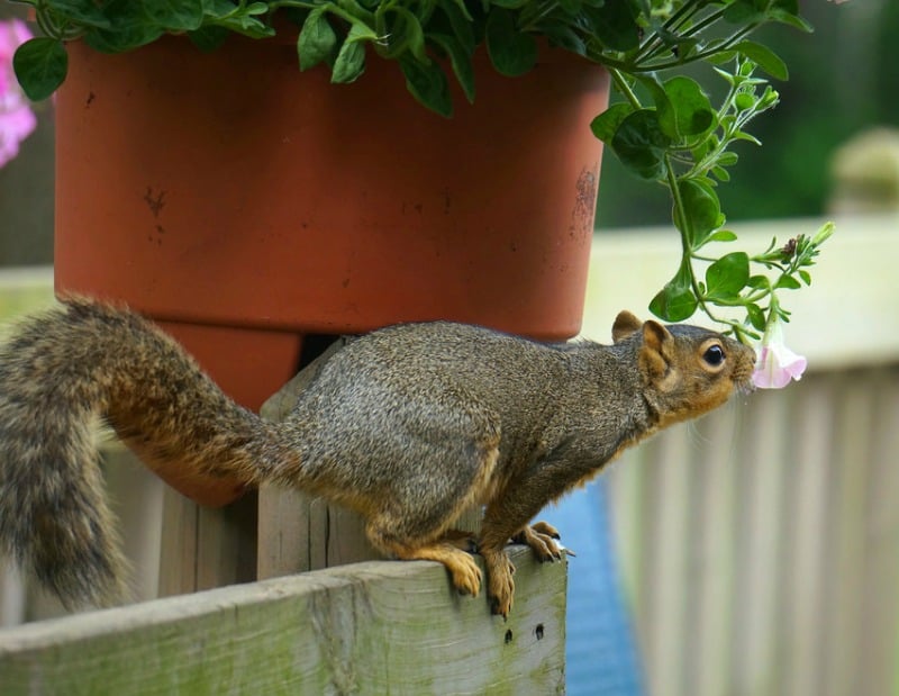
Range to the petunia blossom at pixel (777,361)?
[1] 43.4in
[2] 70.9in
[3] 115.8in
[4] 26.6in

[1] 43.4in

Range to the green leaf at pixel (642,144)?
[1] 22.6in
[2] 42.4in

[2] 42.4in

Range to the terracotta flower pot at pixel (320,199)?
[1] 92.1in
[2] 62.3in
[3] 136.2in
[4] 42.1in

[4] 42.1in

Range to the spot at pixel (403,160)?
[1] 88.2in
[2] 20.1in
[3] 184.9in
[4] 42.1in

[4] 42.1in

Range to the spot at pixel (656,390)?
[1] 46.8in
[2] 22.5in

[1] 46.8in

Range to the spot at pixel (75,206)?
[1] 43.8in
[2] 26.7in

[1] 43.8in

